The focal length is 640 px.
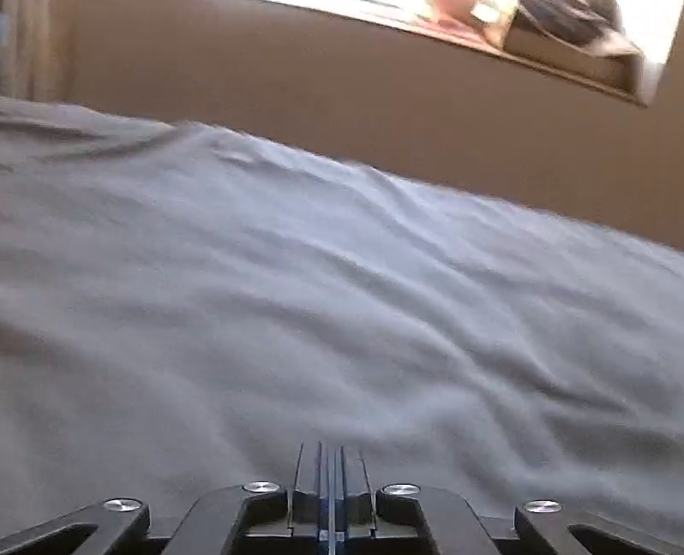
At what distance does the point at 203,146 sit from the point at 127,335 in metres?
0.409

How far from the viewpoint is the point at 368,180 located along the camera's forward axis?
79.0cm

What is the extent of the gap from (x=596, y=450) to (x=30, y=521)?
1.176 ft

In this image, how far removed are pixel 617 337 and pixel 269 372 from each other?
34.4 cm

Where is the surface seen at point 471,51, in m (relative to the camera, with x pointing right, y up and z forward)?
(0.292, 0.510, 1.373)

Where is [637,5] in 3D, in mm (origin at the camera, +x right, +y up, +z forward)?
(793, 740, 1499)

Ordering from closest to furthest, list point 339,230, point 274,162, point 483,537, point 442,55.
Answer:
point 483,537 < point 339,230 < point 274,162 < point 442,55

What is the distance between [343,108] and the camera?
4.727ft

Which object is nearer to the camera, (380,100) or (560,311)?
(560,311)

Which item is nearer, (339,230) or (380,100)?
(339,230)

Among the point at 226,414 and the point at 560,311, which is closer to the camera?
the point at 226,414

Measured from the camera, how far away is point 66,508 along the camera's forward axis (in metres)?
0.284

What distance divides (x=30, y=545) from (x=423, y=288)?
1.643ft

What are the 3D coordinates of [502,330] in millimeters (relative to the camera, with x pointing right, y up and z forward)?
(135, -44, 531)

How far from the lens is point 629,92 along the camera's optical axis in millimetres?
1454

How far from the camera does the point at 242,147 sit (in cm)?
79.5

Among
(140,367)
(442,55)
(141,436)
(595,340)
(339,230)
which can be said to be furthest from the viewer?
(442,55)

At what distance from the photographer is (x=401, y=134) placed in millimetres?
1451

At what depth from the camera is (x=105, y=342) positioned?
0.405 meters

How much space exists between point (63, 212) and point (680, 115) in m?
1.376

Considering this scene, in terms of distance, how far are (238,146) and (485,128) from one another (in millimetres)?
805

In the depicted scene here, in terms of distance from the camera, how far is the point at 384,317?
50.7cm

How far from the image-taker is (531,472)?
1.254 feet
